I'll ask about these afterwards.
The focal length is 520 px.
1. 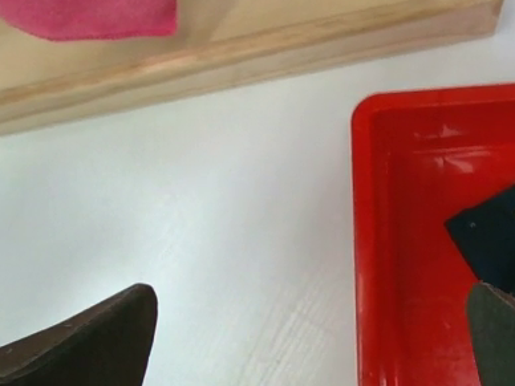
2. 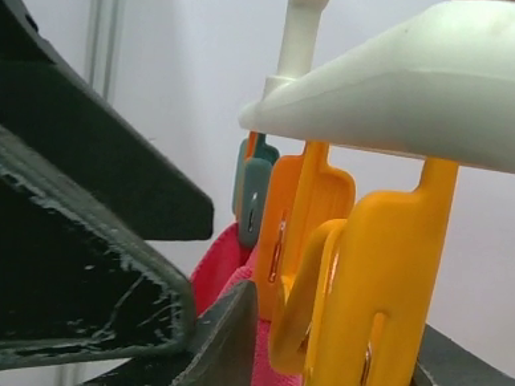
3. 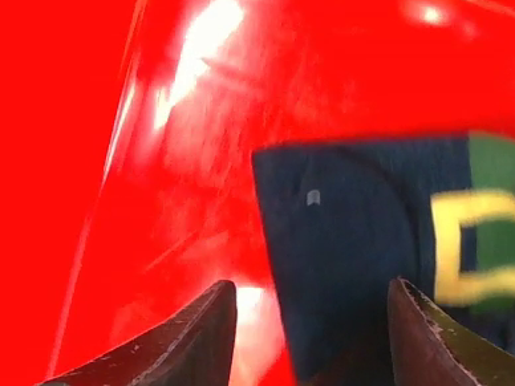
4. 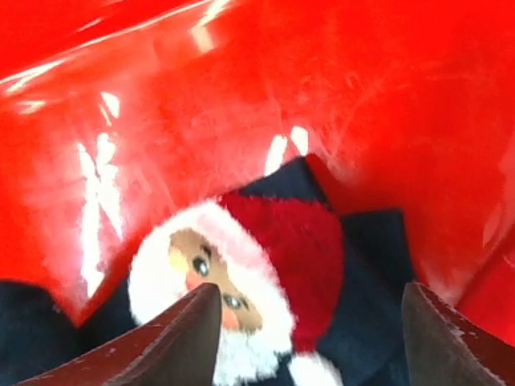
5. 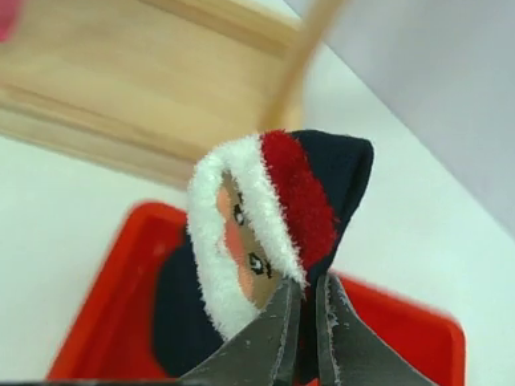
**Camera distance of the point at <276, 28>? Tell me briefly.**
60.5 centimeters or so.

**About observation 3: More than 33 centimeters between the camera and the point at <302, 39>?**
no

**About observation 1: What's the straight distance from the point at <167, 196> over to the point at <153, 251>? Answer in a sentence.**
The distance is about 4.8 centimeters.

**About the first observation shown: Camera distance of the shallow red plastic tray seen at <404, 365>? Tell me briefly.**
Around 37.1 centimeters.

